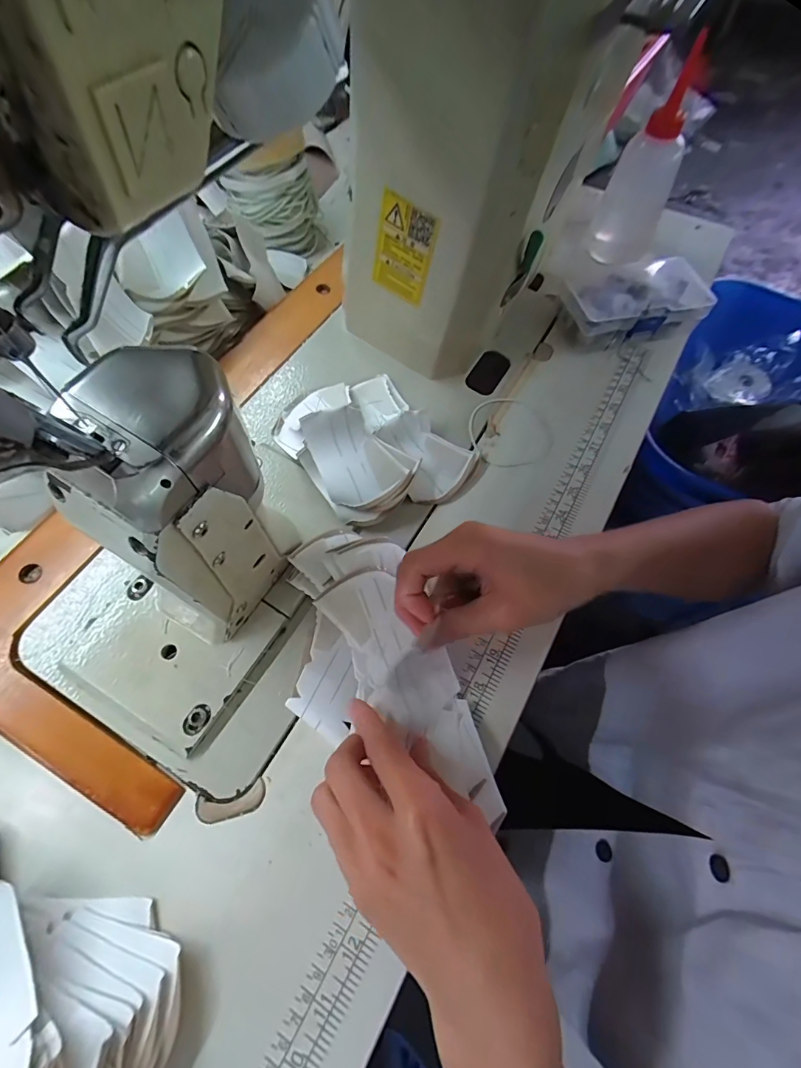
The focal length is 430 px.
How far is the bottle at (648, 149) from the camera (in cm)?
42.2
